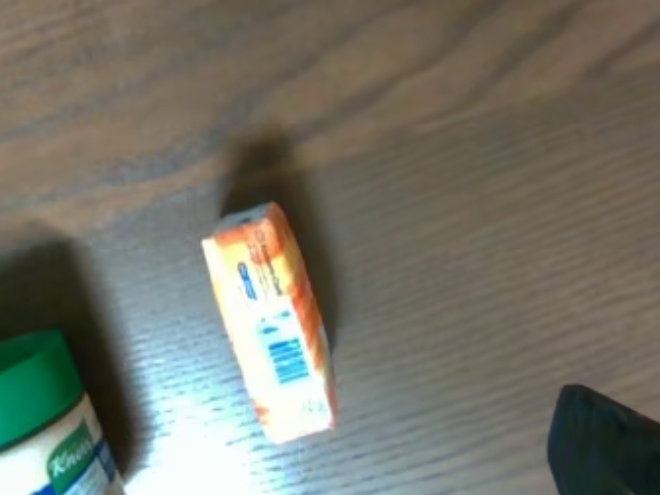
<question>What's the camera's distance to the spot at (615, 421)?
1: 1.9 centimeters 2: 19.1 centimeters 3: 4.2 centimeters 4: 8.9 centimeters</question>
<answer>4</answer>
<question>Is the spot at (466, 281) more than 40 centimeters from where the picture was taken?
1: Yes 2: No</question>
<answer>2</answer>
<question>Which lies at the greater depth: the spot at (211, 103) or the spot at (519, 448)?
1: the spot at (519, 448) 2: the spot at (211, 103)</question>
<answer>1</answer>
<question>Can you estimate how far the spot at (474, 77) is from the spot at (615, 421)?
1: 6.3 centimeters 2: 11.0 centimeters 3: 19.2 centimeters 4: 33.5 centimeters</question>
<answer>3</answer>
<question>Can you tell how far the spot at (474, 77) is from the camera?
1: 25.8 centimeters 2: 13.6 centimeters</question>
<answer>1</answer>
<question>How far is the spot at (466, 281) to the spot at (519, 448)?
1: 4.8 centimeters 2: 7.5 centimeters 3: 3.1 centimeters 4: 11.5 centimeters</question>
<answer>2</answer>
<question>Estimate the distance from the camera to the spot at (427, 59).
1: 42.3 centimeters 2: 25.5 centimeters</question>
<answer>2</answer>
